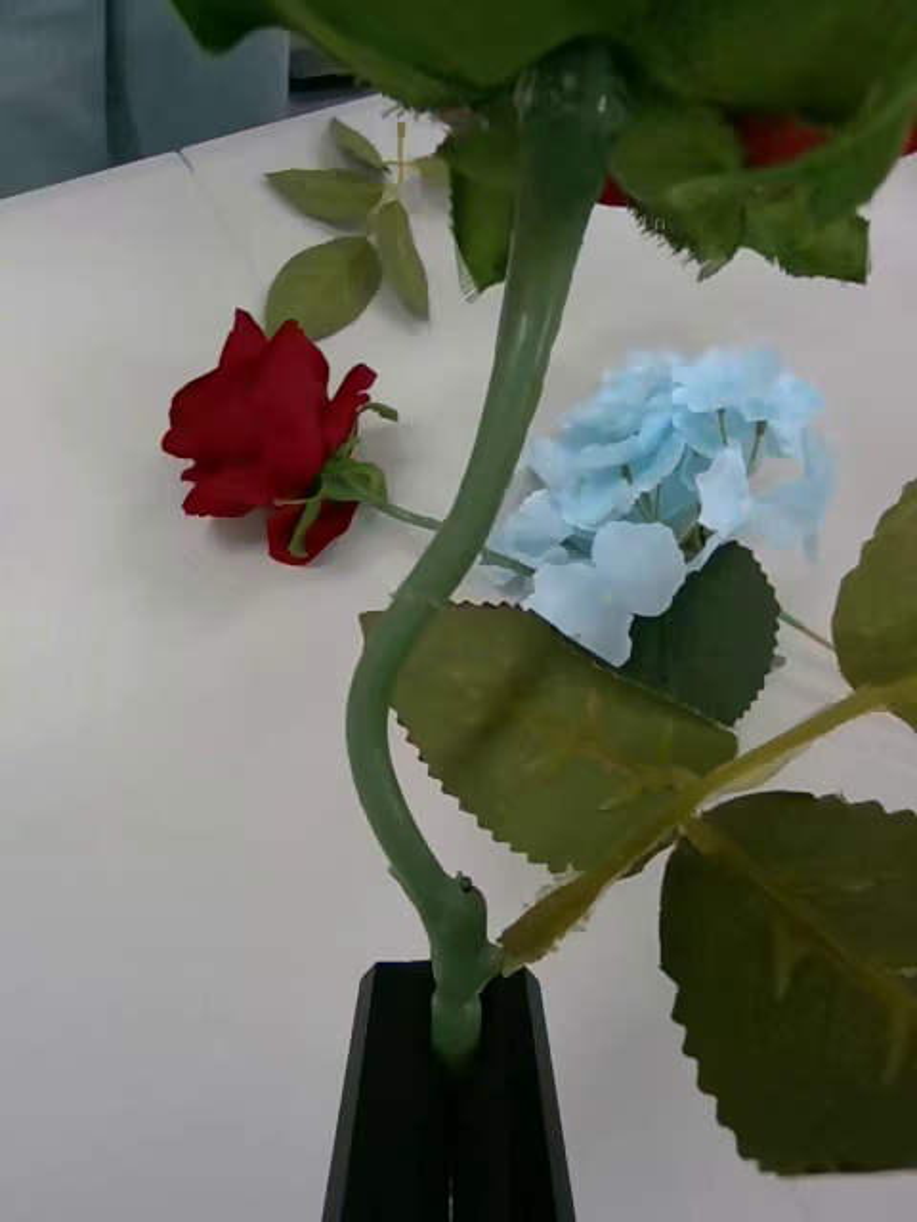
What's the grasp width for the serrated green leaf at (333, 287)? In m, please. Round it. Approximately 0.04 m.
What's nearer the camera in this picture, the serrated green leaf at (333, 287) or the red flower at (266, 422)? The red flower.
